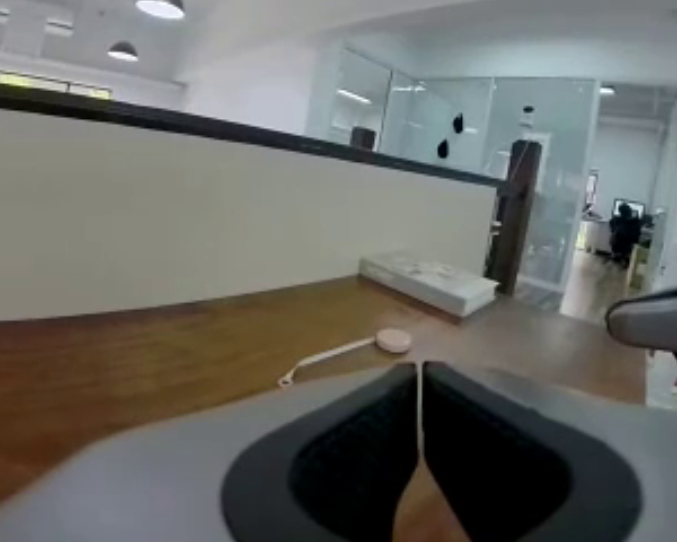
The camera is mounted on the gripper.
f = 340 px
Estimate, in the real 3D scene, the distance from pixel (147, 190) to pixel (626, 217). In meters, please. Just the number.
5.43
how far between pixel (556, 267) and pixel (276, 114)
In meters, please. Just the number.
3.76
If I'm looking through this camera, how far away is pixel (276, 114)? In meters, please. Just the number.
3.72
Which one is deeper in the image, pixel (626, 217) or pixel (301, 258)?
pixel (626, 217)
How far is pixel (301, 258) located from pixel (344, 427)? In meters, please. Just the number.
0.59
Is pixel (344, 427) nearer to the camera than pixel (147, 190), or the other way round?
pixel (344, 427)
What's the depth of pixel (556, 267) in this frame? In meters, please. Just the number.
3.46
